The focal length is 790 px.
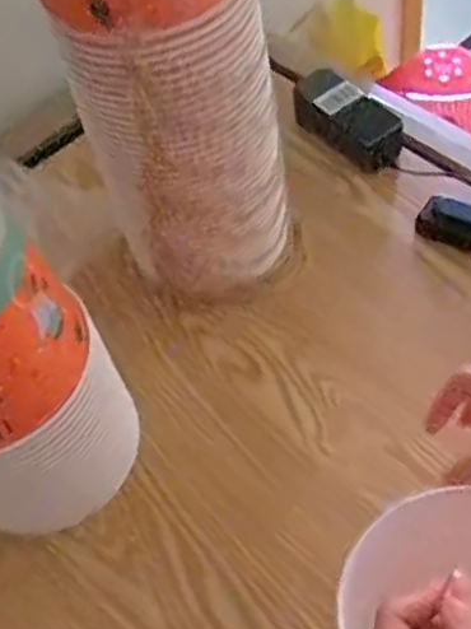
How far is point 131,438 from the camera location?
705mm

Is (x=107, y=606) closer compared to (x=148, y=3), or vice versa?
(x=148, y=3)

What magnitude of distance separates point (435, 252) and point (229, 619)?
1.330 feet

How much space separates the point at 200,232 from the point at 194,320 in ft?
0.38

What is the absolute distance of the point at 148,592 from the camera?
0.64m

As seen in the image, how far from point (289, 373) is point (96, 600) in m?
0.26

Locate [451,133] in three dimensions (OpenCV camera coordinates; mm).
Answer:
(243, -204, 876)

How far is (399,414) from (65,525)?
0.30 meters

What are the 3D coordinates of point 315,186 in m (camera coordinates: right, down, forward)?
(0.086, -0.137, 0.840)

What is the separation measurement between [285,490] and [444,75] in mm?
787

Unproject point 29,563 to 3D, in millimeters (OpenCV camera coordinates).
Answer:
(-167, 202, 653)

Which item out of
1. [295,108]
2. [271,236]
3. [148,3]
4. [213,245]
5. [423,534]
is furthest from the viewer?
[295,108]

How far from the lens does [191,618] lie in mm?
622

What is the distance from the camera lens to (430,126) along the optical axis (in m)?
0.89

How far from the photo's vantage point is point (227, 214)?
27.51 inches

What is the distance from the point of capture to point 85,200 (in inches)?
33.81

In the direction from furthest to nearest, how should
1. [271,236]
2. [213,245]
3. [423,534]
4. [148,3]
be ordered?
[271,236] → [213,245] → [423,534] → [148,3]

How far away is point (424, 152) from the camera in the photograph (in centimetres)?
86.8

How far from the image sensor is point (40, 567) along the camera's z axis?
2.137 ft

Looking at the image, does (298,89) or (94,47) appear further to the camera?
(298,89)

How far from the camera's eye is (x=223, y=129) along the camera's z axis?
24.46 inches

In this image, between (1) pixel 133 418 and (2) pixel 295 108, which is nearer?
(1) pixel 133 418

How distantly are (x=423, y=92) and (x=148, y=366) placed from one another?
69.1 centimetres
